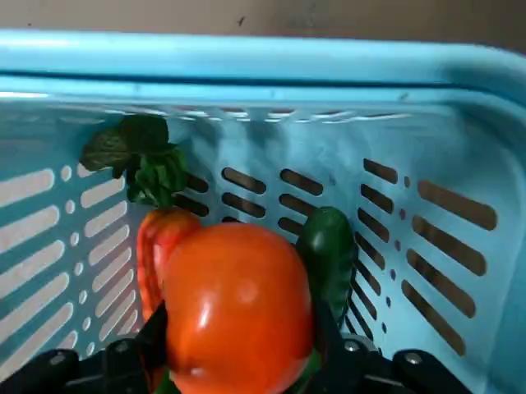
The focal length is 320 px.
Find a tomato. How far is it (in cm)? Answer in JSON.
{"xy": [238, 297], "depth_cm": 12.1}
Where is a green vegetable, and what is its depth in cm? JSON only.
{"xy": [134, 147], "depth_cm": 17.7}
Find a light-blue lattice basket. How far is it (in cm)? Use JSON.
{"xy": [400, 135], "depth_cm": 14.4}
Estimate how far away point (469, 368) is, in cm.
11.4
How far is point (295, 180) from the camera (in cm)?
22.8
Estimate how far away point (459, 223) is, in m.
0.118
